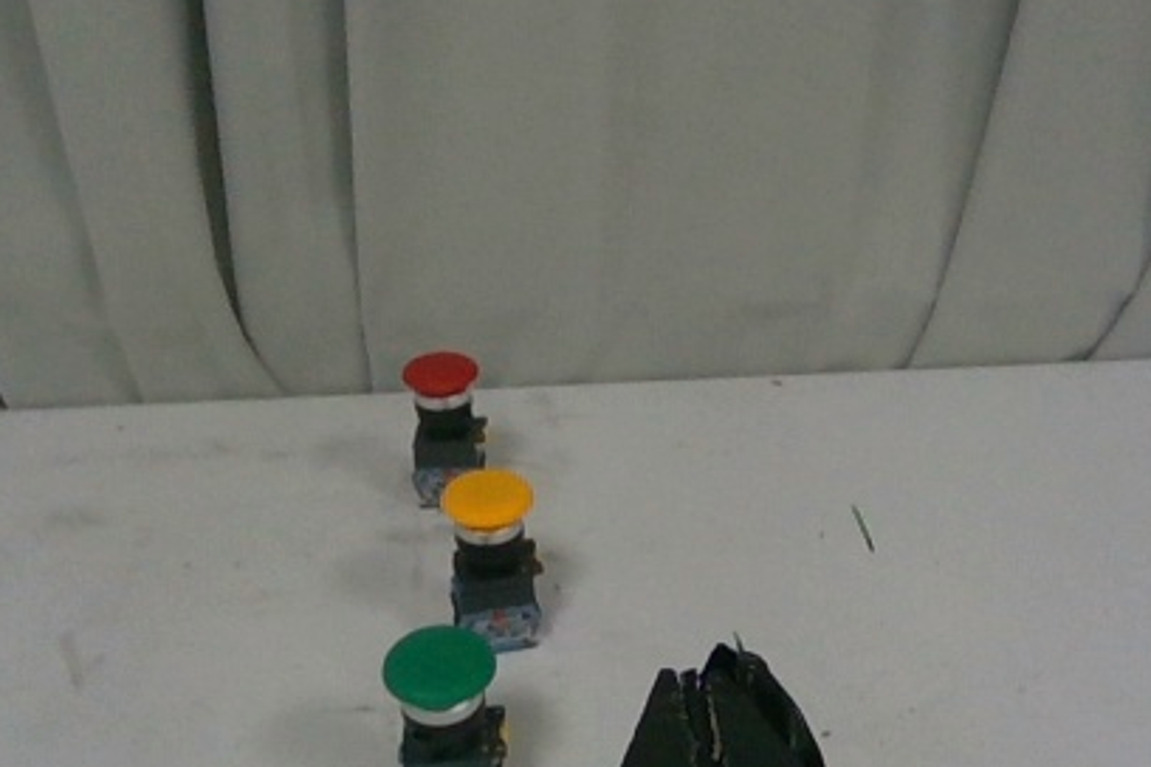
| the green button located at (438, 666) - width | 4 centimeters |
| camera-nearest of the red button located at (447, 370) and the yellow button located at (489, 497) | the yellow button |
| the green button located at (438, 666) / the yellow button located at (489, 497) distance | 10 centimeters |
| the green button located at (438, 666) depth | 37 centimeters |
